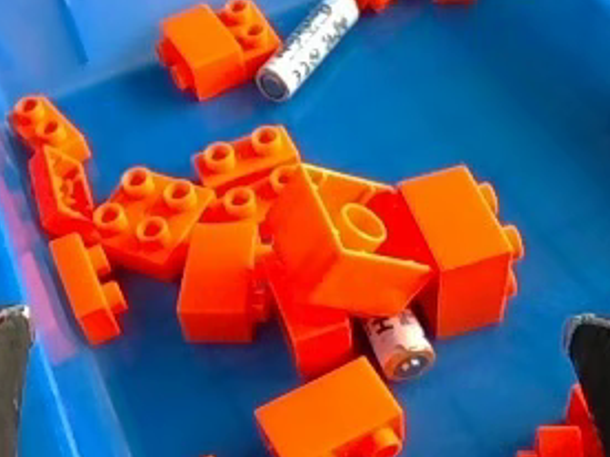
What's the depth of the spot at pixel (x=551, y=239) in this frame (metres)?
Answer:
Roughly 0.239 metres
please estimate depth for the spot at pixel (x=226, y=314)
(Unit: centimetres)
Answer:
Roughly 22.0 centimetres
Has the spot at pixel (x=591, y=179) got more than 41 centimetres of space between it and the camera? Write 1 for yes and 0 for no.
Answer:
0
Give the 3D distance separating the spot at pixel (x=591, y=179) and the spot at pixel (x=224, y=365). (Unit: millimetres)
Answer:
Roughly 115 millimetres
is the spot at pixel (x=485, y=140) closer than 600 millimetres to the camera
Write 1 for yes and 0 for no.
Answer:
1
